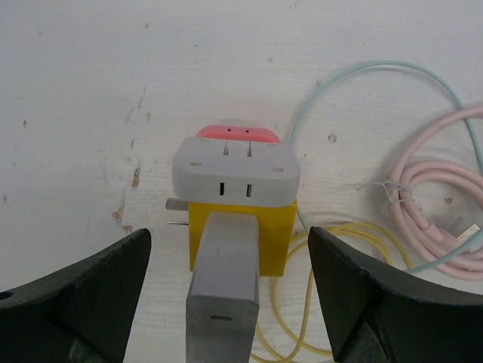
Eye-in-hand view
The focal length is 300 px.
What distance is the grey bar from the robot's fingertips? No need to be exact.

0.04 meters.

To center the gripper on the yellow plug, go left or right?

Right.

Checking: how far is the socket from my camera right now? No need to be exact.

0.14 meters.

